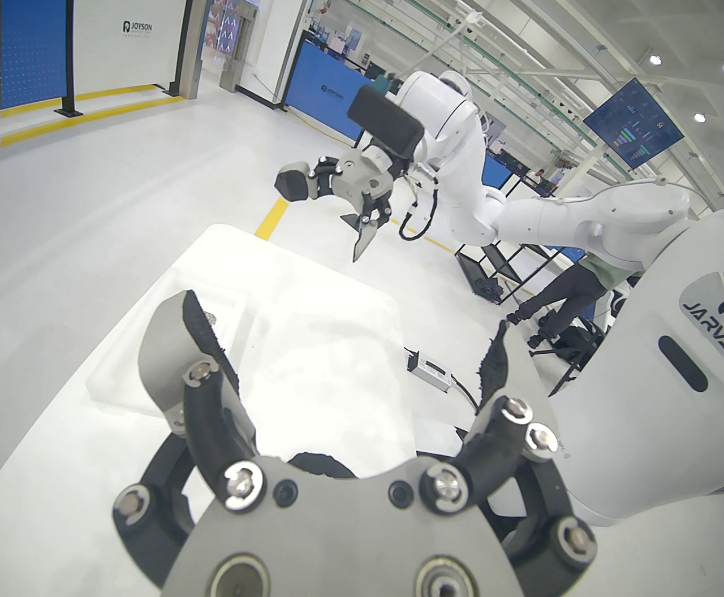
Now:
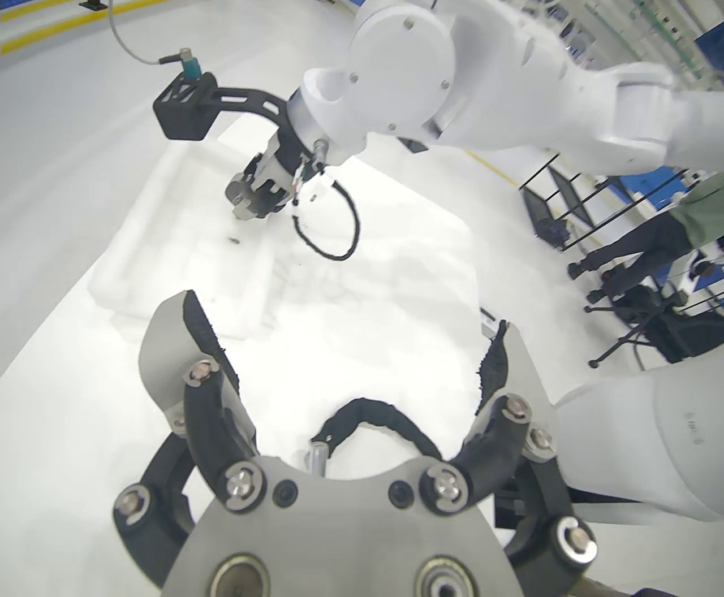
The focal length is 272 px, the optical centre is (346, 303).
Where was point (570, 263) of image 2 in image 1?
[508, 314]
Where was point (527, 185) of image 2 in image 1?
[461, 251]
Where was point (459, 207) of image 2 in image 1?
[403, 274]
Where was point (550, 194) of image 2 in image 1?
[481, 257]
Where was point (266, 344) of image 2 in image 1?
hidden
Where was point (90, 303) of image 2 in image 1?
[82, 394]
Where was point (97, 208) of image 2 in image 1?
[63, 300]
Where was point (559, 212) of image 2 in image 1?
[491, 272]
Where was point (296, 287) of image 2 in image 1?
[251, 367]
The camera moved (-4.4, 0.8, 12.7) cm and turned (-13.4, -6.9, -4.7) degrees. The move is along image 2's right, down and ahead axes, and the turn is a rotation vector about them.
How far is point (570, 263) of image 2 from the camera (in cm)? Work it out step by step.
Match in image 1: (508, 314)
Lens distortion: too large to triangulate
Estimated depth ≈ 236.7 cm
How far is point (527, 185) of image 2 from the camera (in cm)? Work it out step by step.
Match in image 1: (461, 251)
Lens distortion: small
With the camera's turn undone = (461, 251) rotated by (13.4, 6.9, 4.7) degrees = (520, 188)
Parallax in x = 520 − 527 = -7 px, too small to triangulate
Estimated depth ≈ 280.3 cm
